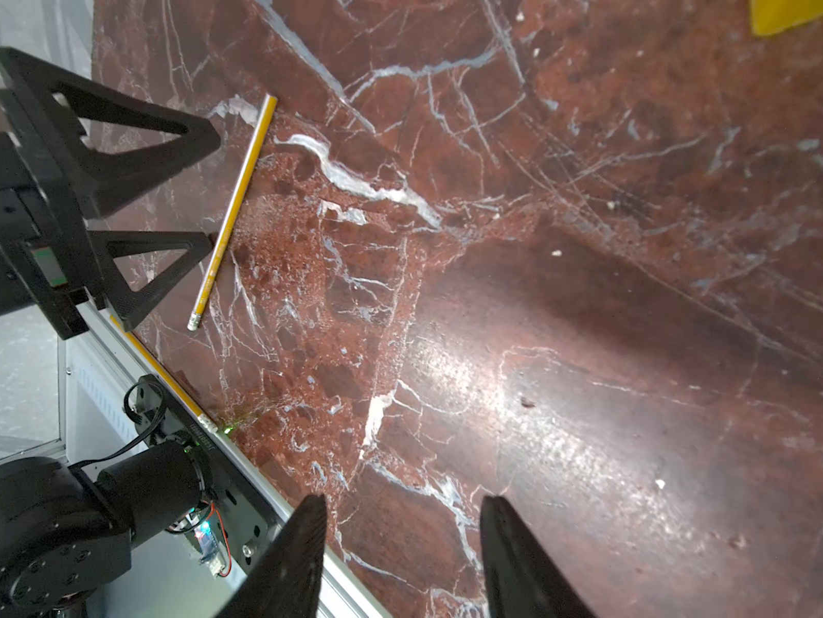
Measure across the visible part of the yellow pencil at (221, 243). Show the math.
True size ≈ 18.8 cm
Edges: (193, 330), (271, 95)
Size in the image = √((271 − 193)² + (330 − 95)²) = 248 px
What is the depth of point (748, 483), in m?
0.129
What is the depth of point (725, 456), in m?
0.131
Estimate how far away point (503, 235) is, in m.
0.160
